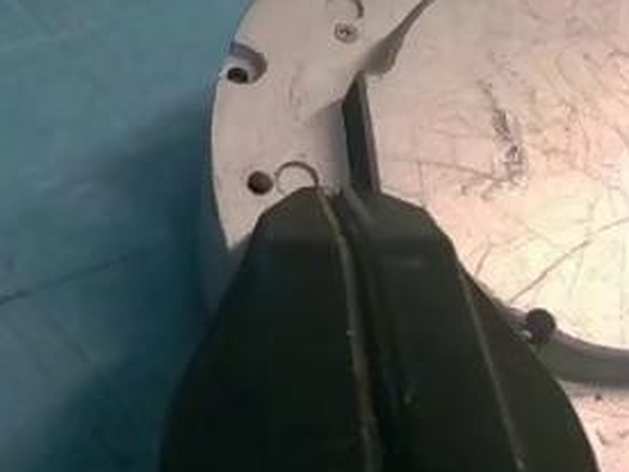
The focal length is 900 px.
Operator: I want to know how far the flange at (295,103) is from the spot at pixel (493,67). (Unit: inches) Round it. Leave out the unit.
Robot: 1
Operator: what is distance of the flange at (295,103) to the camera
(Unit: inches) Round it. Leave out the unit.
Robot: 5
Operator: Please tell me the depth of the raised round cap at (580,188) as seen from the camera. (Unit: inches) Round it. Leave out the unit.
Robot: 5
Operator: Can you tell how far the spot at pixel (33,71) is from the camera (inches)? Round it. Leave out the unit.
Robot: 6
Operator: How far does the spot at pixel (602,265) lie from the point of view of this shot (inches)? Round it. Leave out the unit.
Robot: 4
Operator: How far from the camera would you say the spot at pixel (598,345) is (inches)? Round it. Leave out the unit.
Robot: 4
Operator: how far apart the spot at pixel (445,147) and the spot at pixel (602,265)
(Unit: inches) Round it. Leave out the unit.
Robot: 1
